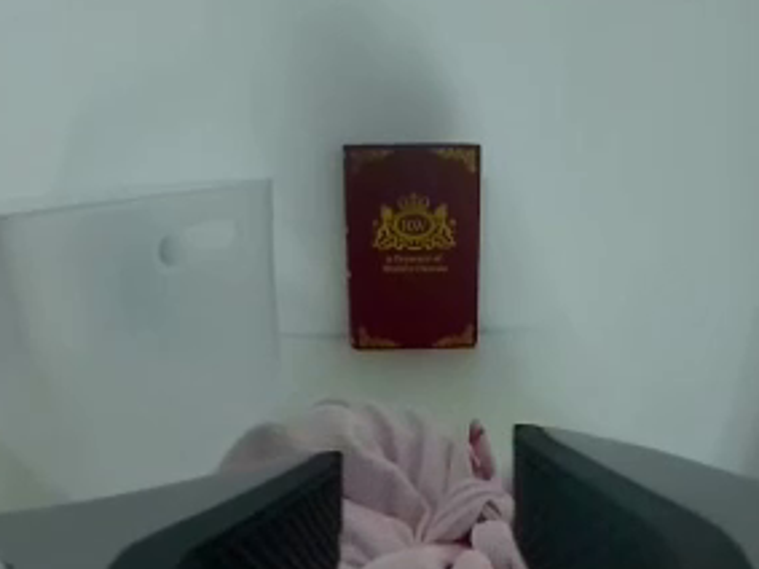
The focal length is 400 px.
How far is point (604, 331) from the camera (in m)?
0.596
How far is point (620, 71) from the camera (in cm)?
51.2
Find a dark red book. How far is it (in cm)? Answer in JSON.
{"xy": [411, 199], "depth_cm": 49.9}
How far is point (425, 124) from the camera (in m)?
0.514
